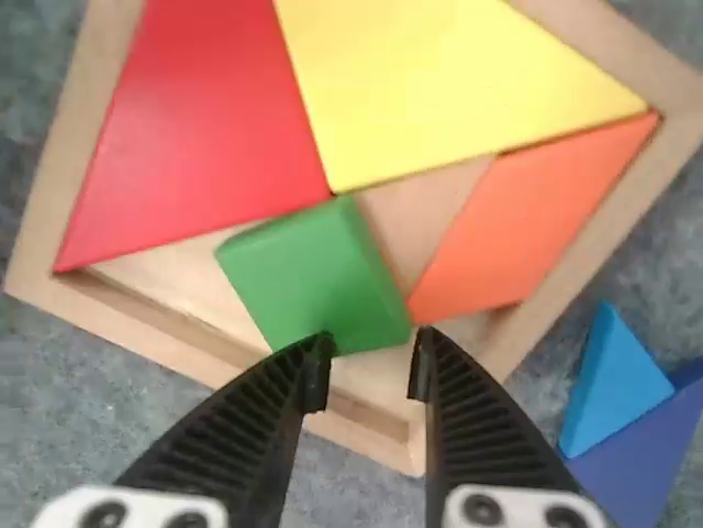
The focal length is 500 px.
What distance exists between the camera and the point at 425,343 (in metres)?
0.113

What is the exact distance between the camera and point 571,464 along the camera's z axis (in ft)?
0.454

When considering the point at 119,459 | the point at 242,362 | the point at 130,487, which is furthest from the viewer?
the point at 119,459

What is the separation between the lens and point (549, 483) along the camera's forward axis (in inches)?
3.11

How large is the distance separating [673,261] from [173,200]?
11.8 cm

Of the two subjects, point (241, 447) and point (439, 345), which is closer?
point (241, 447)

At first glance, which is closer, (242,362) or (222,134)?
(222,134)

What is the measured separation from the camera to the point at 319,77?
0.097 meters

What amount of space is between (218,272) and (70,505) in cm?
6.1

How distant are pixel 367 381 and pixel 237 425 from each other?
0.049m

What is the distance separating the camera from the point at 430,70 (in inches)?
3.77

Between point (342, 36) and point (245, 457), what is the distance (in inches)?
3.04

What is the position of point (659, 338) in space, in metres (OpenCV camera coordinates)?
(0.081, 0.021, 0.129)

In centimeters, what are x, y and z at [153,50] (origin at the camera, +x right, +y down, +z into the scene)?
(-3.7, -4.0, 9.6)

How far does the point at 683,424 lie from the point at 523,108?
98 mm

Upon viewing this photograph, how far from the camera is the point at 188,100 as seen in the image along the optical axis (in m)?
0.099

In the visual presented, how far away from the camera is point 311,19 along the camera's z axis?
0.304ft

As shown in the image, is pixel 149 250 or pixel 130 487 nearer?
pixel 130 487

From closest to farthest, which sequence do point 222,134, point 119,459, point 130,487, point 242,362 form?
point 130,487 < point 222,134 < point 242,362 < point 119,459

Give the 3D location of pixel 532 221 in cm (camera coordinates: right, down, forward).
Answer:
(4.0, -0.8, 10.8)

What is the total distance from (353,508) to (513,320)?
8.2cm

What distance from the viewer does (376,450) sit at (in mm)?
134

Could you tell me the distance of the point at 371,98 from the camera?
0.098m
